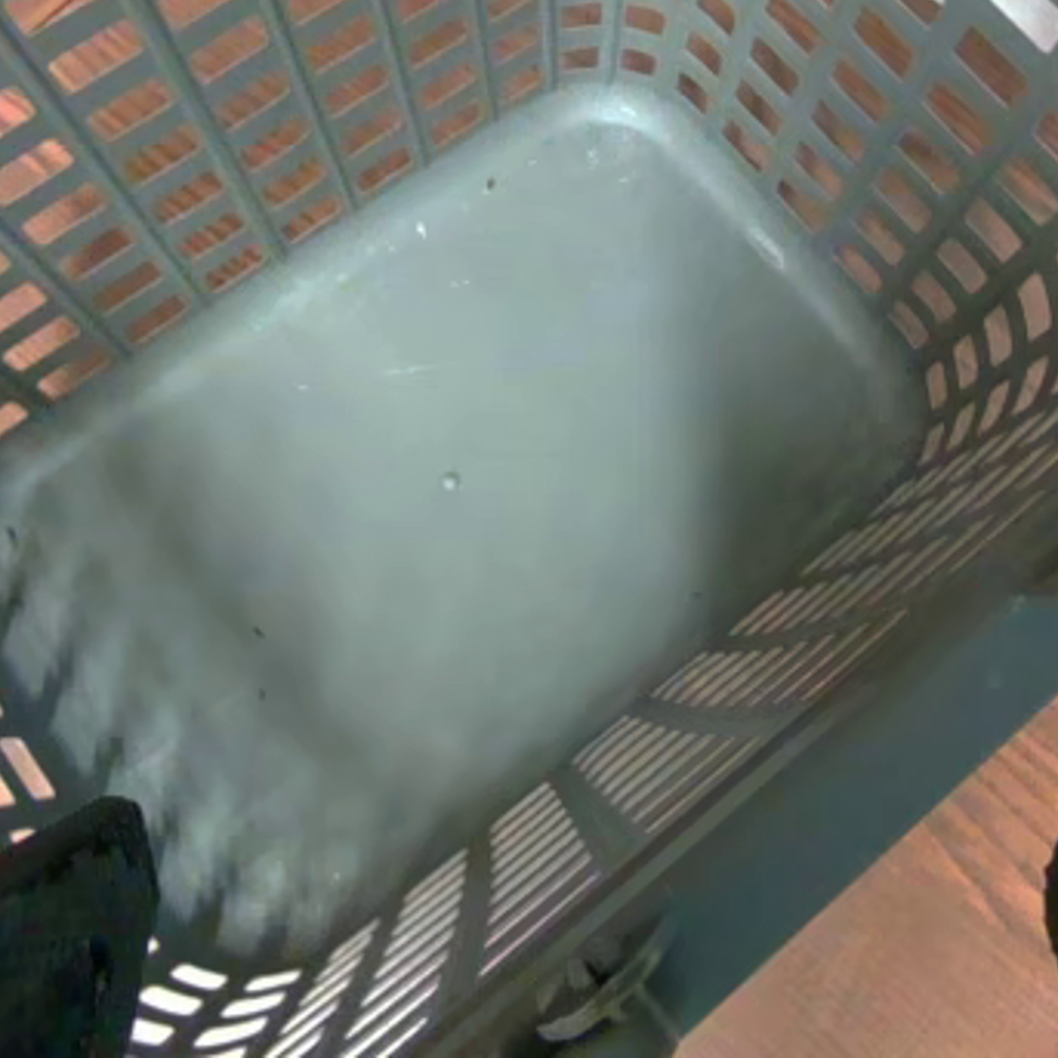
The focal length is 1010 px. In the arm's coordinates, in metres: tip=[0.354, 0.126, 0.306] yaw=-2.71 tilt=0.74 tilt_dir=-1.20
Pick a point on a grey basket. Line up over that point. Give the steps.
Grey basket: pixel (754, 266)
Spot straight below the gripper: (541, 813)
Error right in the picture ≈ 0.085 m
Error up in the picture ≈ 0.225 m
Picture right, in the arm's axes = (cos(yaw), sin(yaw)) = (cos(-2.71), sin(-2.71)) = (-0.908, -0.418)
Picture up, in the arm's axes = (-sin(yaw), cos(yaw)) = (0.418, -0.908)
Move = error right * picture right + error up * picture up = 0.085 * (-0.908, -0.418) + 0.225 * (0.418, -0.908) = (0.017, -0.240) m
Target = tip + move = (0.354, 0.126) + (0.017, -0.240) = (0.371, -0.114) m
Distance to move = sqrt(0.017^2 + (-0.240)^2) = 0.241 m
Lined up already (within 0.02 m)? 0.241 >= 0.02, so no
